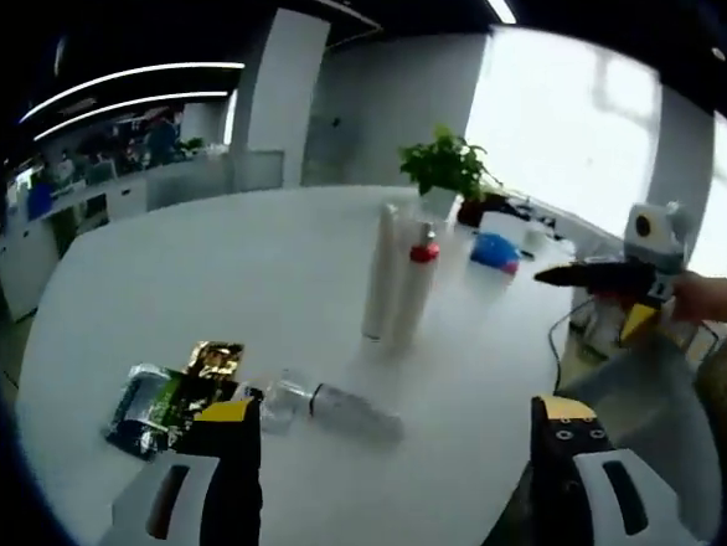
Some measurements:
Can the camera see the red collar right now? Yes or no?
yes
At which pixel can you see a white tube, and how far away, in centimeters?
(379, 271), 24.9 cm
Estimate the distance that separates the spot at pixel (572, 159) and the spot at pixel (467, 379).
roughly 222.5 cm
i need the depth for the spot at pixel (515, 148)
roughly 179.0 cm
